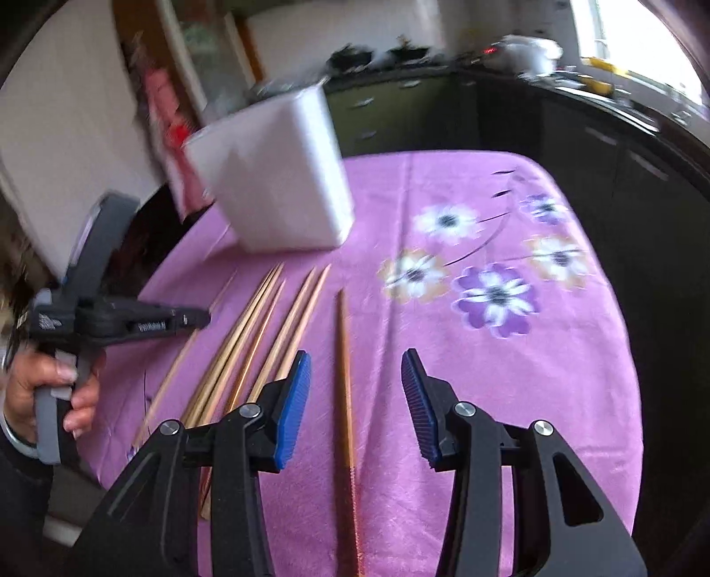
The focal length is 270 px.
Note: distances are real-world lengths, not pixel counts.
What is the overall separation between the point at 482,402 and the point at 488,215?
0.198 metres

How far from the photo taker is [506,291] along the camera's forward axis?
192 millimetres

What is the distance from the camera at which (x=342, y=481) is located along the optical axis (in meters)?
0.132

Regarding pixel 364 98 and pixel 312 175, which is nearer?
pixel 312 175

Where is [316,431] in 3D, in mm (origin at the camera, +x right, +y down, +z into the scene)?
(-23, 88, 158)

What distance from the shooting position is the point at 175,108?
83.0cm

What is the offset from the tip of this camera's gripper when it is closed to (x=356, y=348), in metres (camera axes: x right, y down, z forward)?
(0.001, 0.004, 0.065)

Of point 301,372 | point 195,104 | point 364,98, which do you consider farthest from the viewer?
point 364,98

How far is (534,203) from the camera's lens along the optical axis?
0.257 meters

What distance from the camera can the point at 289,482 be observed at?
0.449ft

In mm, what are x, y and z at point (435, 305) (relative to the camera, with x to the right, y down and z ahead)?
(63, 9, 202)

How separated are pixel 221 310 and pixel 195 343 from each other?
0.144 ft

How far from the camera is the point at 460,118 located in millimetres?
1387

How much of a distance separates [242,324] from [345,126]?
5.465 ft

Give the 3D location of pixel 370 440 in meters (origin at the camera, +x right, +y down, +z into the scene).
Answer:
(0.011, 0.089, 0.147)

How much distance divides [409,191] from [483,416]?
30.5cm

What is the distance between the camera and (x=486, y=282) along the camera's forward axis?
0.203 meters

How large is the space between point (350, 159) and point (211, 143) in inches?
11.24

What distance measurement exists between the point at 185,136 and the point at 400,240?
1245mm

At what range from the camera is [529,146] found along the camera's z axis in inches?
31.79

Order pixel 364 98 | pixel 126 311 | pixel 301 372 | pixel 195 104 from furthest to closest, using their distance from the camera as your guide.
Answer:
1. pixel 364 98
2. pixel 195 104
3. pixel 126 311
4. pixel 301 372

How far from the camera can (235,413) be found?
75 mm

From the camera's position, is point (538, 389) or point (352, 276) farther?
point (352, 276)

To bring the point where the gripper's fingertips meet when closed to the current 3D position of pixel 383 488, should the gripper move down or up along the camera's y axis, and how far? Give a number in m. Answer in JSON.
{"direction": "down", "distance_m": 0.074}

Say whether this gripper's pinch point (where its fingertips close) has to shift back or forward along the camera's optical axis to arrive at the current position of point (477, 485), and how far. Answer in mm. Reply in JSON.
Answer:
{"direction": "back", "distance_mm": 83}

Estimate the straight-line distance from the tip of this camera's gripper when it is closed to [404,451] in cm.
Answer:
6.3
